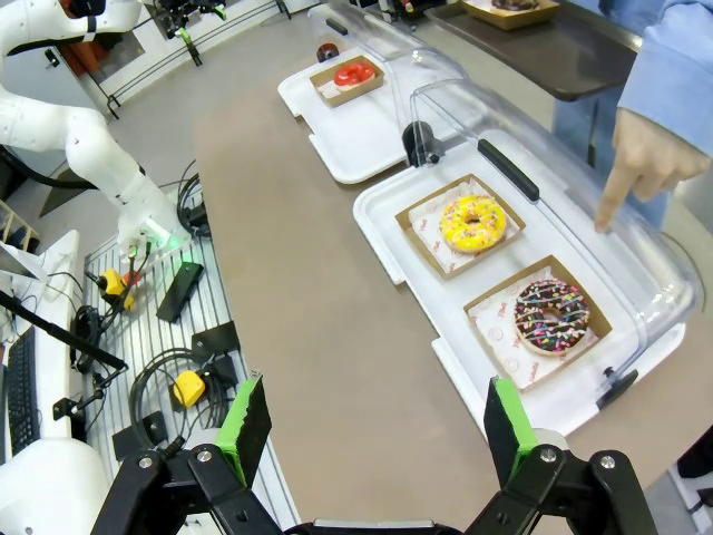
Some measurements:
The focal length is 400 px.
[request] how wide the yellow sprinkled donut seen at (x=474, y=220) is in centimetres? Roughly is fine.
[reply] 9 cm
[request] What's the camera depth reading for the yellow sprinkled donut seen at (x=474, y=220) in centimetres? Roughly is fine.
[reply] 55 cm
